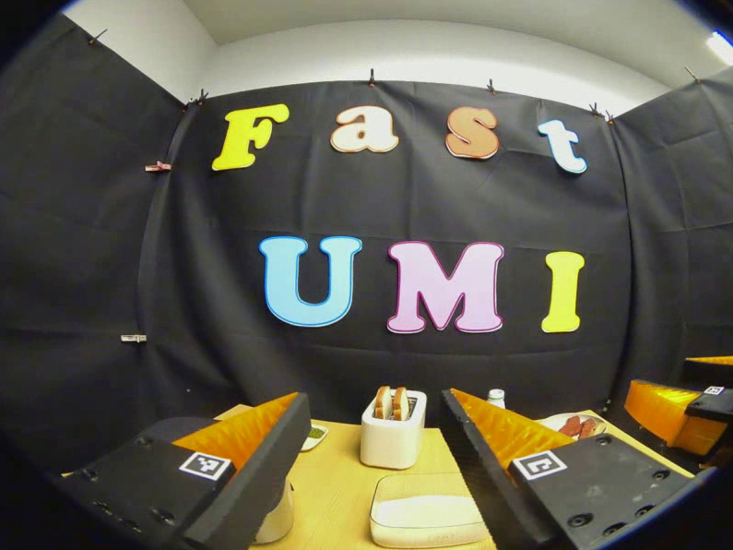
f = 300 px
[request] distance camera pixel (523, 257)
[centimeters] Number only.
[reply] 80.9
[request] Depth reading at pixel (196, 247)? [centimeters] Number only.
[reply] 93.9
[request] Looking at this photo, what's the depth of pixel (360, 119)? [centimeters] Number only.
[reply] 93.9
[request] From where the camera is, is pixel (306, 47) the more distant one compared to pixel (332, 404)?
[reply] Yes.
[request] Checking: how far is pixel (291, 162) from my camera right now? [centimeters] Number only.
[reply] 95.0
